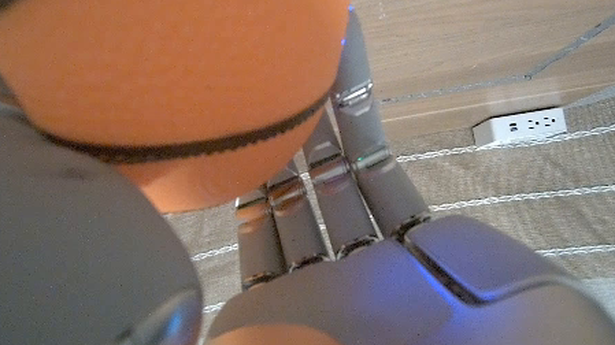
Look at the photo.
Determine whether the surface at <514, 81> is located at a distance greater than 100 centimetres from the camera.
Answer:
no
